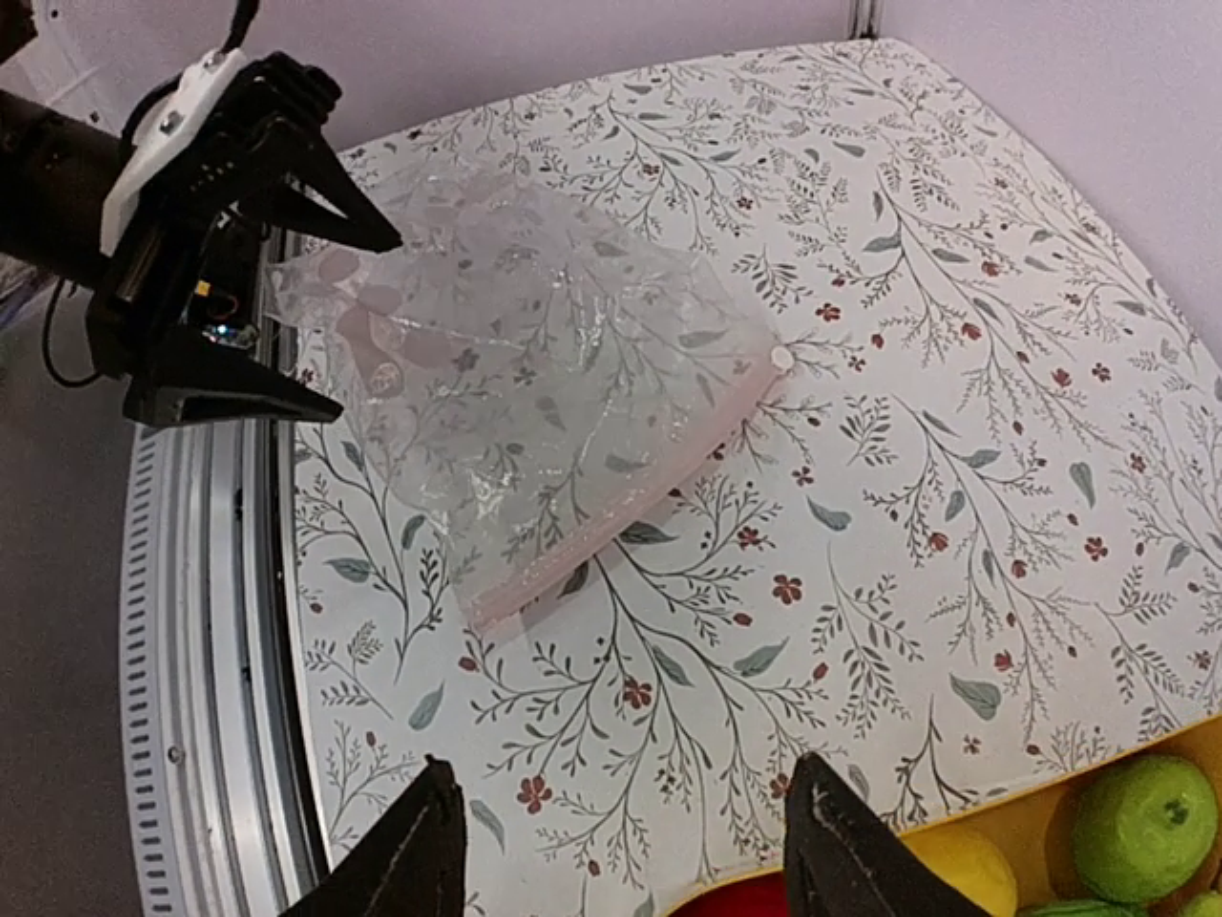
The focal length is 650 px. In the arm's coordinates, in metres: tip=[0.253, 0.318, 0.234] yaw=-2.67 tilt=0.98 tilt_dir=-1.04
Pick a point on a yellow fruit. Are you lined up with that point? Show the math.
Yellow fruit: pixel (951, 851)
Where the gripper would land if lowered vertically: (663, 796)
Error right in the picture ≈ 0.116 m
Error up in the picture ≈ -0.038 m
Picture right, in the arm's axes = (cos(yaw), sin(yaw)) = (cos(-2.67), sin(-2.67)) = (-0.891, -0.454)
Picture up, in the arm's axes = (-sin(yaw), cos(yaw)) = (0.454, -0.891)
Move = error right × picture right + error up × picture up = 0.116 × (-0.891, -0.454) + (-0.038) × (0.454, -0.891) = (-0.121, -0.019) m
New position = tip + move = (0.253, 0.318) + (-0.121, -0.019) = (0.132, 0.299) m
Distance to move = √((-0.121)² + (-0.019)²) = 0.122 m
Lined up (within 0.02 m)? 0.122 ≥ 0.02, so no
